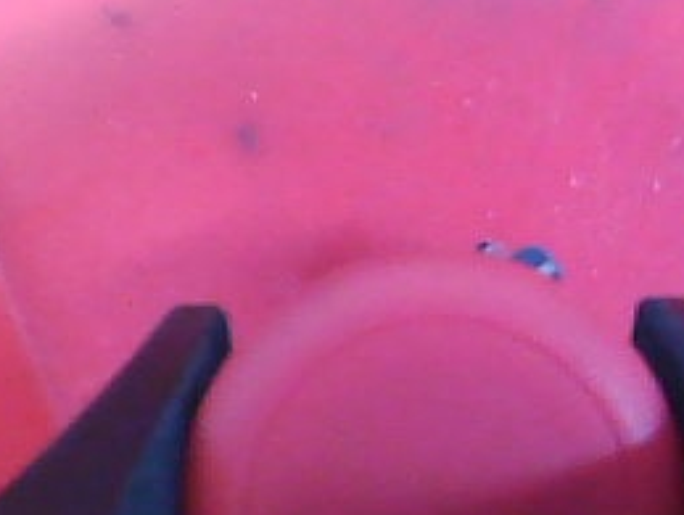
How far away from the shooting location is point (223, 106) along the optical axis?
0.195 metres

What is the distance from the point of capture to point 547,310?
0.101 m

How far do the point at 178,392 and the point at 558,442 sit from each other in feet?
0.094

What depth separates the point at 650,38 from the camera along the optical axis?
190 millimetres

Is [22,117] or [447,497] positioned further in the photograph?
[22,117]

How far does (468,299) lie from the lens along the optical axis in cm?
10.1

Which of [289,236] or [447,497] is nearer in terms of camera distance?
[447,497]

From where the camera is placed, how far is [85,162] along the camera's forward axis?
0.646 feet

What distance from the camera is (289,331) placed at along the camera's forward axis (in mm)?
102

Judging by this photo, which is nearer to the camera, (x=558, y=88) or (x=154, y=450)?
(x=154, y=450)

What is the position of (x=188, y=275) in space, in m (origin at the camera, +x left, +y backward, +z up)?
(0.022, -0.195, -0.002)

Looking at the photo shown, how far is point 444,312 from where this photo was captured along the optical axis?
0.101m

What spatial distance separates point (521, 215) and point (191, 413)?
98mm

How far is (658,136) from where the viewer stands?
0.621 ft

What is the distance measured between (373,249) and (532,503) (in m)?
0.096

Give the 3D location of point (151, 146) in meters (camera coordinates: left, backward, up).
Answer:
(0.028, -0.196, 0.017)

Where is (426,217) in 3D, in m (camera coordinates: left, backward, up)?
(-0.012, -0.192, 0.006)

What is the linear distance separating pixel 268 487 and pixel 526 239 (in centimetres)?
10.0

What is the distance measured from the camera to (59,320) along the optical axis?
196 millimetres

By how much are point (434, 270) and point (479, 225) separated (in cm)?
8.8

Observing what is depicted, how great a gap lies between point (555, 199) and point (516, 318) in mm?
93
